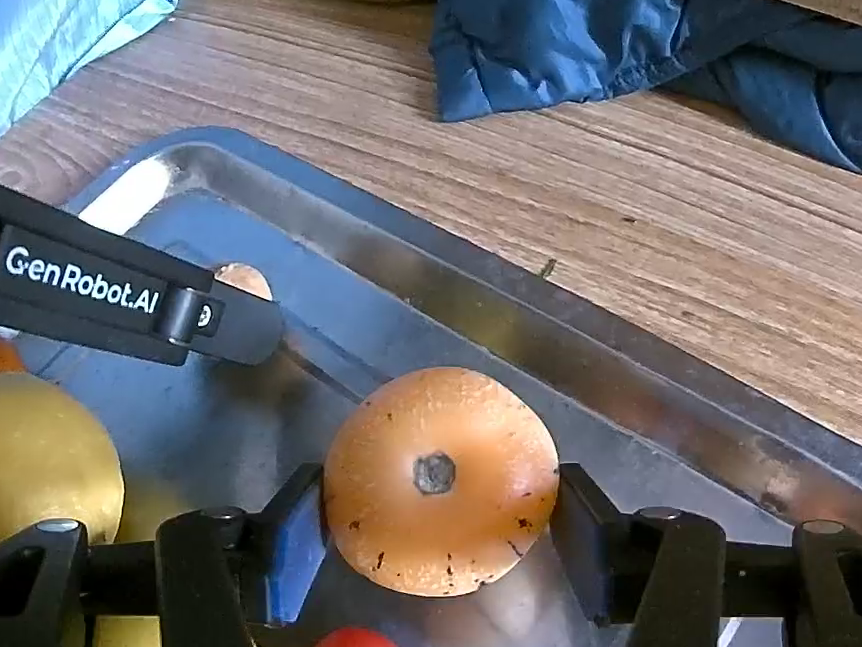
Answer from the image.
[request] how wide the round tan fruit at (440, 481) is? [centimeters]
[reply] Approx. 4.0 cm
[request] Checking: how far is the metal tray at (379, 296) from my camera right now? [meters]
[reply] Approx. 0.226 m
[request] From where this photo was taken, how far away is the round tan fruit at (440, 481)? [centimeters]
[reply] Approx. 12.6 cm
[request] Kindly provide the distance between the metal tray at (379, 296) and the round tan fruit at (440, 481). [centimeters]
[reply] Approx. 10.6 cm
